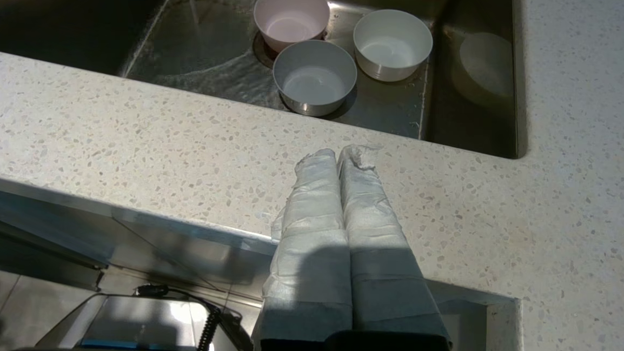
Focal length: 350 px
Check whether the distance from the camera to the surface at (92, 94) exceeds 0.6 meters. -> No.
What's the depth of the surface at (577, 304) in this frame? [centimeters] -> 20.8 centimeters.
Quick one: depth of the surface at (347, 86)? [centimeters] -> 52.2 centimeters.
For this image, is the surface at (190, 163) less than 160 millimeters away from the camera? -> No.
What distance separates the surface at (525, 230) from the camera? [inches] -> 8.9 inches.
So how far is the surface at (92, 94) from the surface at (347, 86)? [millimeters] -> 350 millimeters.
